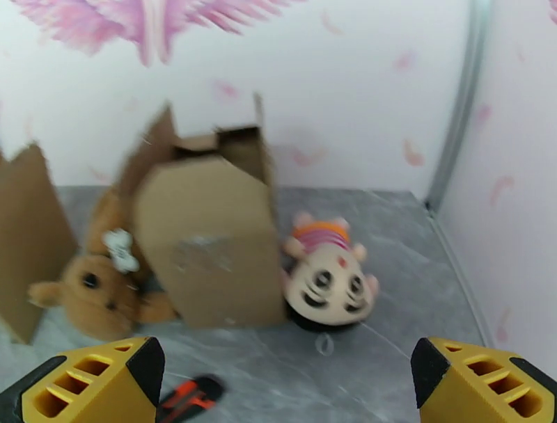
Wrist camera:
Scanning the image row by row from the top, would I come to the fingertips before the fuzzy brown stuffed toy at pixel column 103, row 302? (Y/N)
N.
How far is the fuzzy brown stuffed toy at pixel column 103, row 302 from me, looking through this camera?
10.8 in.
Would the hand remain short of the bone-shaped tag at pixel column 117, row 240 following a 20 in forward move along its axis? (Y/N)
N.
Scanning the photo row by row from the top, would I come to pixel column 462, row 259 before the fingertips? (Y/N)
Y.
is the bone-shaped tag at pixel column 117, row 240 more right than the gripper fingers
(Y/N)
N.
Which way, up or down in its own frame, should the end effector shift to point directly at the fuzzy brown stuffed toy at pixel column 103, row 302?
Down.
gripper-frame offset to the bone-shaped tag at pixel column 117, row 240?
Left by 8.5 in, down by 3.8 in, forward by 8.4 in.
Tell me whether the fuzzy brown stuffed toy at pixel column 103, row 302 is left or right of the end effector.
Left.
